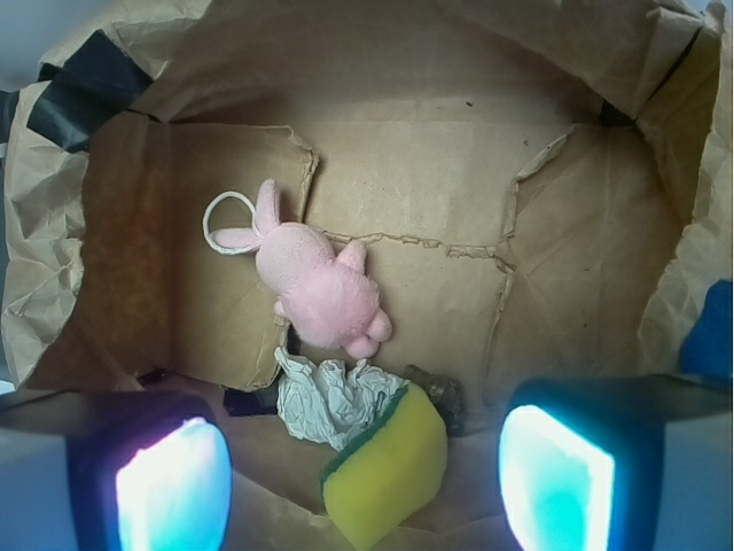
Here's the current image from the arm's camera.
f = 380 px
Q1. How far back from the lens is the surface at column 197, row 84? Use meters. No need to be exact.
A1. Approximately 0.19 meters

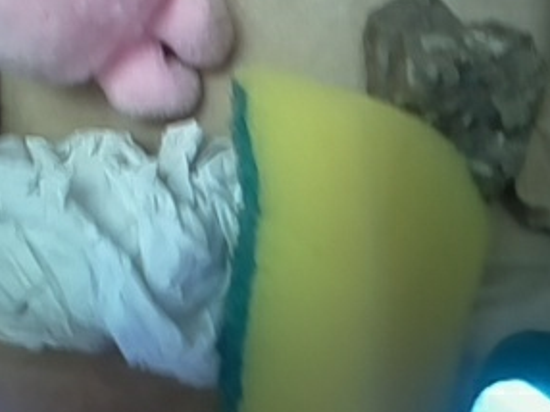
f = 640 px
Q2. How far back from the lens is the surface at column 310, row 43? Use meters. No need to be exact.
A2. Approximately 0.13 meters

